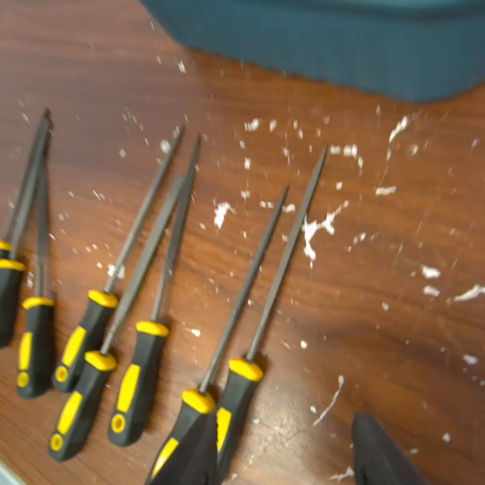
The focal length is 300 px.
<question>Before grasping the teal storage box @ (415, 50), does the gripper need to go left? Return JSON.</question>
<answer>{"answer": false}</answer>
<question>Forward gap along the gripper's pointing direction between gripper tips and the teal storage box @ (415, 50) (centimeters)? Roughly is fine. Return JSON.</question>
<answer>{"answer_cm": 9}</answer>
